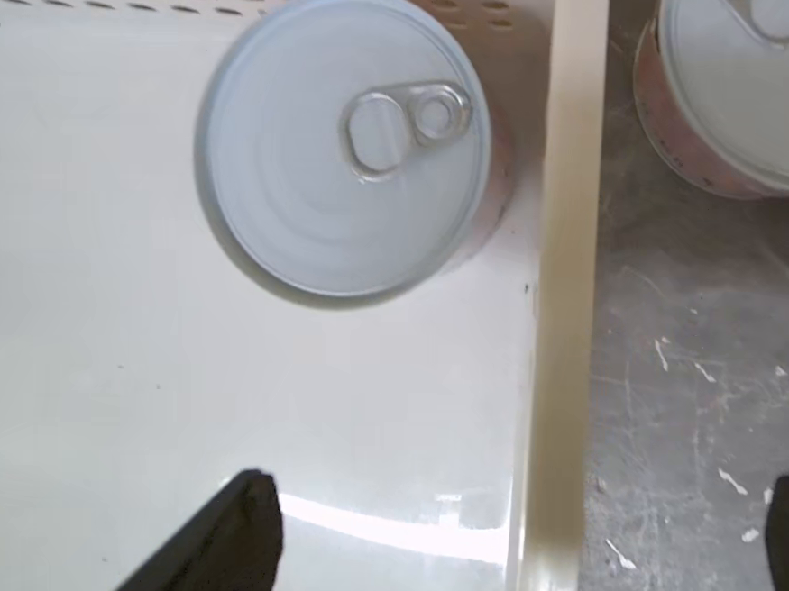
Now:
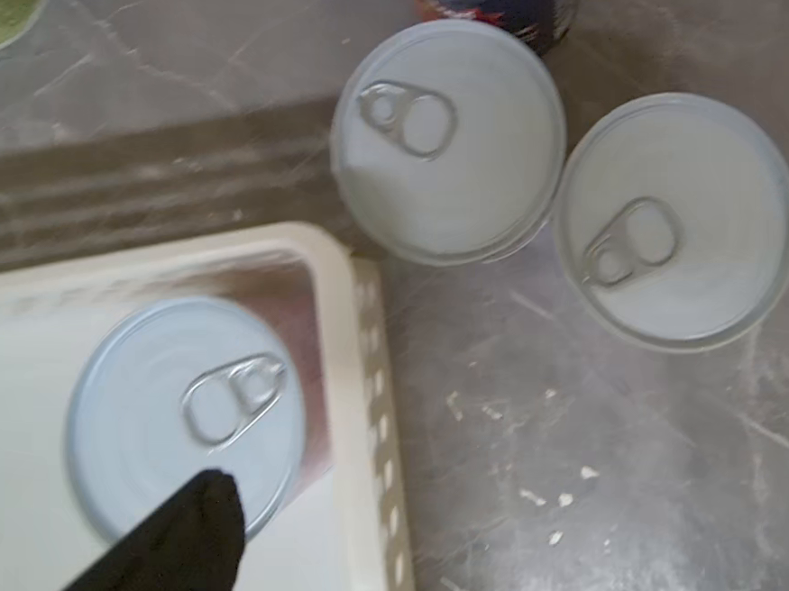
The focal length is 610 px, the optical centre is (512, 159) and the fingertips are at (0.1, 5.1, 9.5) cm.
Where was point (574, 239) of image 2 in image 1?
out of view
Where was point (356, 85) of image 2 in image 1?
out of view
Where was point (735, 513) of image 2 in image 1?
out of view
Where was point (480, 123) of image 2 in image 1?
out of view
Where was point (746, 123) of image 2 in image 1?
out of view
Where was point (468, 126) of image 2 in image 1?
out of view
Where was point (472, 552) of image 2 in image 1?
[649, 522]
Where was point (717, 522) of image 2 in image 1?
out of view
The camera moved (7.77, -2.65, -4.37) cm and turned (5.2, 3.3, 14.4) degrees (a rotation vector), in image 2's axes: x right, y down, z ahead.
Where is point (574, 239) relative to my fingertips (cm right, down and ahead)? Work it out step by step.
In image 1: out of view, so can't triangulate
Estimated depth: about 19.5 cm
Right of the camera: about 2.0 cm
Down from the camera: about 2.4 cm
From the fingertips = (right, down, depth) - fingertips = (2.0, 2.4, 19.5) - (0.1, 5.1, 9.5) = (1.9, -2.7, 10.0) cm
Would the fingertips close on that exact spot? no
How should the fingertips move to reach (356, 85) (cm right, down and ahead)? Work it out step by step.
In image 1: out of view, so can't triangulate
Estimated depth: about 20.4 cm
Right of the camera: about -5.2 cm
Down from the camera: about -2.3 cm
From the fingertips = (right, down, depth) - fingertips = (-5.2, -2.3, 20.4) - (0.1, 5.1, 9.5) = (-5.3, -7.4, 10.9) cm
Would the fingertips close on that exact spot? no
